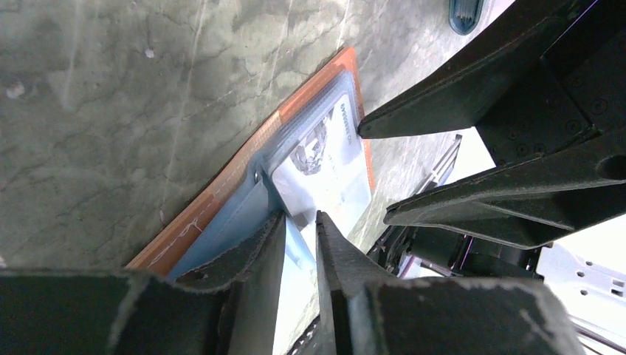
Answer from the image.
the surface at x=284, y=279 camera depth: 17.7 centimetres
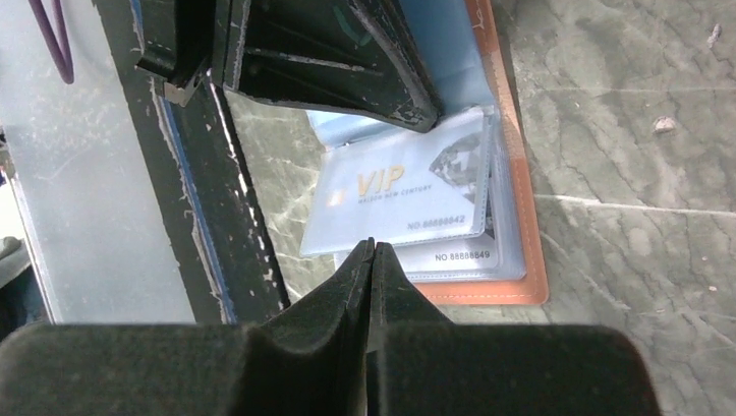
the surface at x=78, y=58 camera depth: 41.9 centimetres
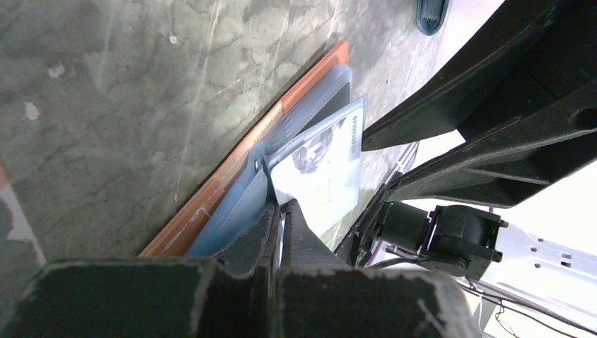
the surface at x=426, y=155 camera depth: 67.0 centimetres
